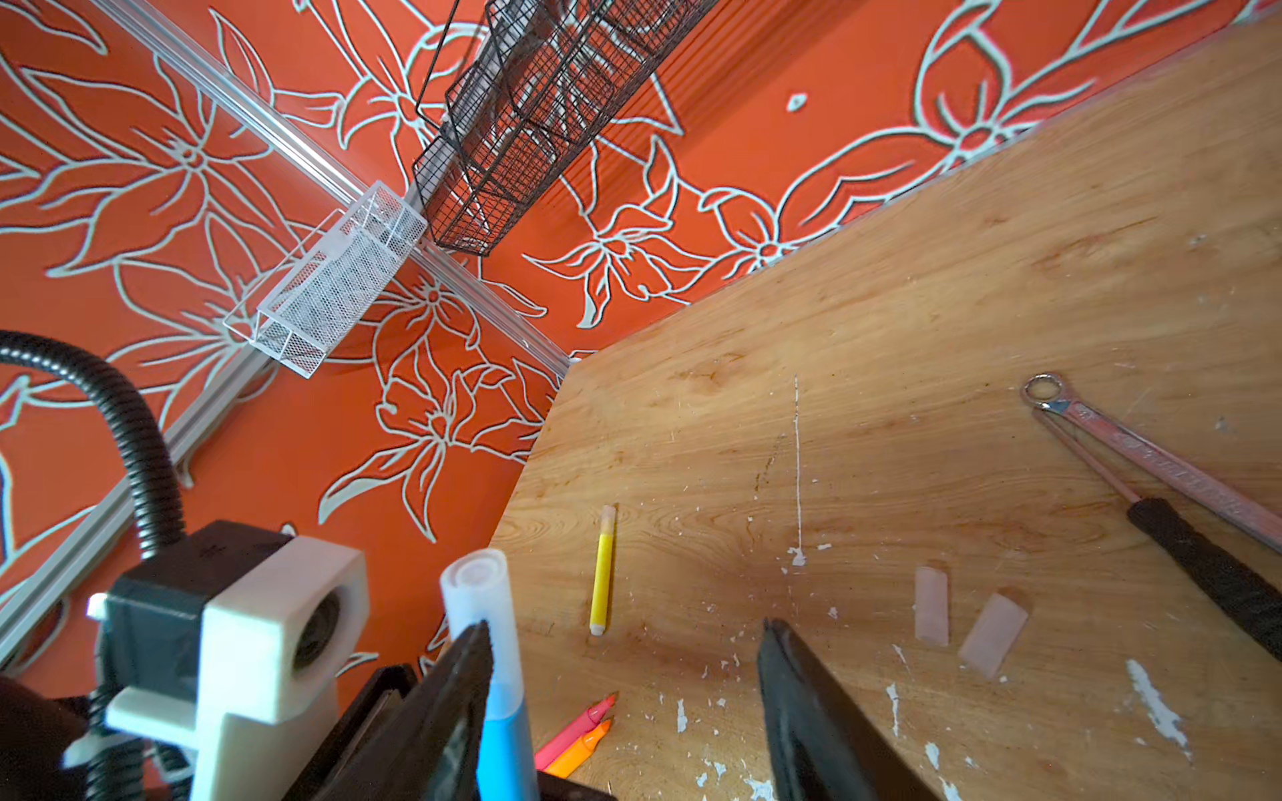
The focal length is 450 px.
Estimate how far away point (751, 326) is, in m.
0.541
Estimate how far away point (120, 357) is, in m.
0.556
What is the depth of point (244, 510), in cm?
59.8
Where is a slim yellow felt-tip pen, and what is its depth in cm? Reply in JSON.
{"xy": [601, 568], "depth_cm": 48.3}
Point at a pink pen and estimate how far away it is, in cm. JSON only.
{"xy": [576, 726], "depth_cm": 38.5}
